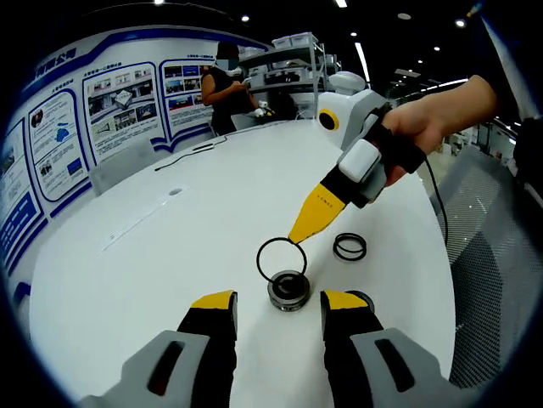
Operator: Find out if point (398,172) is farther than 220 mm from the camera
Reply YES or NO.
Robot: NO
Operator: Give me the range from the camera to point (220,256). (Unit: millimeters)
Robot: about 229 mm
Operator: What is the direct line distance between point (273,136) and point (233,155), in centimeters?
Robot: about 35.7 cm
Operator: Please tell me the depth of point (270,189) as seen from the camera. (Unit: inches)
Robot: about 15.0 in
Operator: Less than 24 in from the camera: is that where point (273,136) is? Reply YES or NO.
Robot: NO
